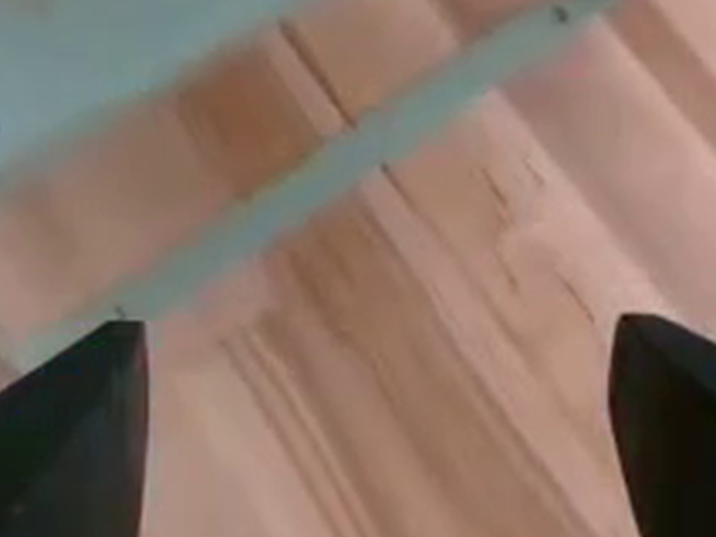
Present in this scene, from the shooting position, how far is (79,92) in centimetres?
18.5

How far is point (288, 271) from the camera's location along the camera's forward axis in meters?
0.336

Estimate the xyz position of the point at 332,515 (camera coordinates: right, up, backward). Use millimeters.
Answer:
(-8, -70, -321)

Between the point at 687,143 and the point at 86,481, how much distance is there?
302 mm

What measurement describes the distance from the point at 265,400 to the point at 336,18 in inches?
4.96

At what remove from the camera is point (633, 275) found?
340 mm

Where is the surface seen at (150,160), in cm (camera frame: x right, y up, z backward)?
(-6.6, 3.5, -34.3)

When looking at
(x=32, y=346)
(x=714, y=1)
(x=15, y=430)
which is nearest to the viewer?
(x=15, y=430)

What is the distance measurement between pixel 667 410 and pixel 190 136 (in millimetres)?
268

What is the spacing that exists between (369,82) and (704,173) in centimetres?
10.9

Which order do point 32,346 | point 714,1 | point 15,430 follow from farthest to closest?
point 714,1
point 32,346
point 15,430

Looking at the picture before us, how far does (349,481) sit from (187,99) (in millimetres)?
129

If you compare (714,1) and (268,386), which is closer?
(268,386)

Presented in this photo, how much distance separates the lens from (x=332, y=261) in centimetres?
33.7

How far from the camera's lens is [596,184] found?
1.136 ft

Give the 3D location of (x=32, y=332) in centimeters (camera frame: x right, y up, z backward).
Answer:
(-9.9, -1.9, -32.8)

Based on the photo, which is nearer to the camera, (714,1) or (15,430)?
(15,430)

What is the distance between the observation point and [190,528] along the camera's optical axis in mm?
318

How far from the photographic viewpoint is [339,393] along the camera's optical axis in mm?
329

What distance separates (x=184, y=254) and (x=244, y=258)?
19mm

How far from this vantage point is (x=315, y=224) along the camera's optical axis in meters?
0.340

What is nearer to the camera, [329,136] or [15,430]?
[15,430]

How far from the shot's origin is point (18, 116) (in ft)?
0.601
